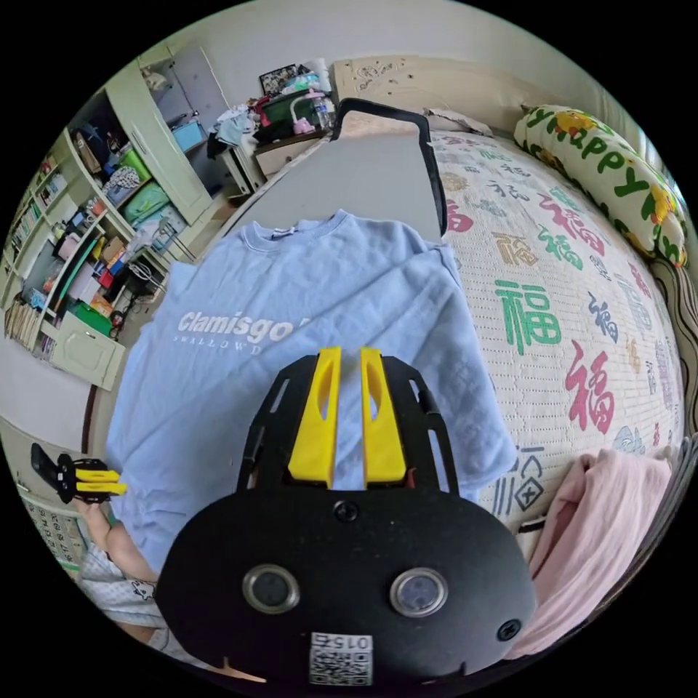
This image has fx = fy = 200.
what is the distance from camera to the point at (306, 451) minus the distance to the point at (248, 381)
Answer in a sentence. My estimate is -14.7 centimetres.
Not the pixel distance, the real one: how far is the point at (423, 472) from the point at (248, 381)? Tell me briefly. Estimated: 20.6 centimetres.
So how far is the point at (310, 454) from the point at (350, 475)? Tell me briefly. About 12.4 centimetres, straight-line.
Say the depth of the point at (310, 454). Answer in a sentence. I'd estimate 6.3 centimetres.
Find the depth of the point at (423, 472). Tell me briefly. 5.7 centimetres.
